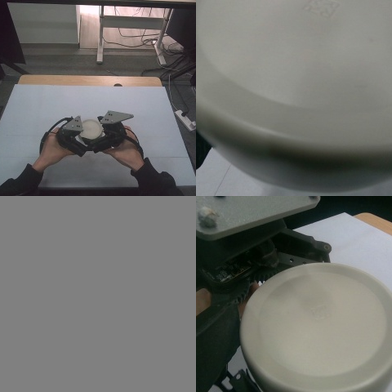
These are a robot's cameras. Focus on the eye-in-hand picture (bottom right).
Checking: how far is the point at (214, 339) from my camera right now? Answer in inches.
approx. 2.8 inches
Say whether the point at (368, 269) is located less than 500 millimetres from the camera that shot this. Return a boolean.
true
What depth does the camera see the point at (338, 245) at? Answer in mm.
approx. 430 millimetres
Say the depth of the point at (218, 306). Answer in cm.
approx. 8.2 centimetres
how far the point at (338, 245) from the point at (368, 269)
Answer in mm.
approx. 108 millimetres
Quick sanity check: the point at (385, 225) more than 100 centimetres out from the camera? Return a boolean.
false
